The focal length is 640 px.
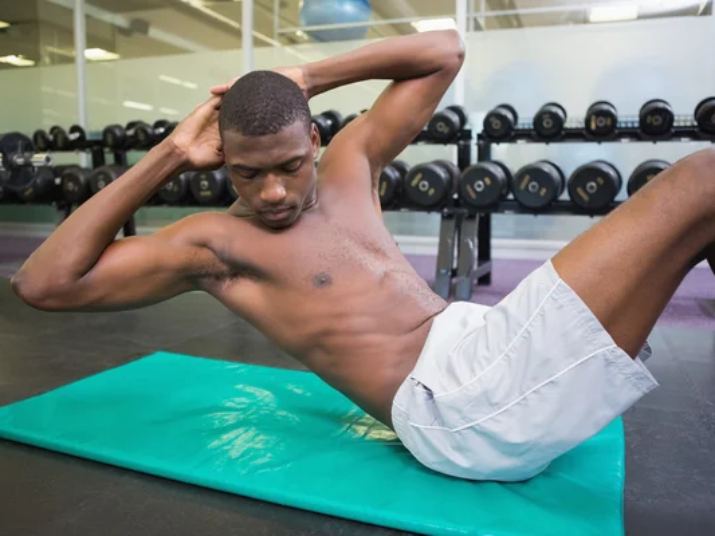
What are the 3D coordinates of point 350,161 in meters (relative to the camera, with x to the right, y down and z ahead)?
(-0.02, -0.26, 1.55)

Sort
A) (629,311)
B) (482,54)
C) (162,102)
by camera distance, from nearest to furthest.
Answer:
(629,311), (482,54), (162,102)

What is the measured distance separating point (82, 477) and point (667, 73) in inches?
204

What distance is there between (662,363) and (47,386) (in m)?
2.26

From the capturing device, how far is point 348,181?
150 cm

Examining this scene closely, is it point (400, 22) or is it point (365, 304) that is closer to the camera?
point (365, 304)

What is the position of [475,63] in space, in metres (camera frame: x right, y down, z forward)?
(1.03, -1.78, 5.58)

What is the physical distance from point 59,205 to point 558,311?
5.09m

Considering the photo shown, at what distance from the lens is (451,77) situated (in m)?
1.60

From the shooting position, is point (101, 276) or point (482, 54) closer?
point (101, 276)

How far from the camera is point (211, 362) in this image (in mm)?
2249

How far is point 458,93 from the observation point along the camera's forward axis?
5490 millimetres

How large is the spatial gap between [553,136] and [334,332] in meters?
3.34

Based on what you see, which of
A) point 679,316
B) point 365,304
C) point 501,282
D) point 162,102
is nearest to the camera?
point 365,304

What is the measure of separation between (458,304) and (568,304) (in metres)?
0.39

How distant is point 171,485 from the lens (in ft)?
4.57

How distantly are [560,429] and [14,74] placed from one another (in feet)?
26.6

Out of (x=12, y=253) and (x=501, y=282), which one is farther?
(x=12, y=253)

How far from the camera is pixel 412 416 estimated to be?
1295 millimetres

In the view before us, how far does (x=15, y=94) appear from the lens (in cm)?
744

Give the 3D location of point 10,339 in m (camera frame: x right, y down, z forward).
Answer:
(-1.52, 0.31, 2.75)

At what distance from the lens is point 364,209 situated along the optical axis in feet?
4.81

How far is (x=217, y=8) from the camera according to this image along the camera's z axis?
6682mm
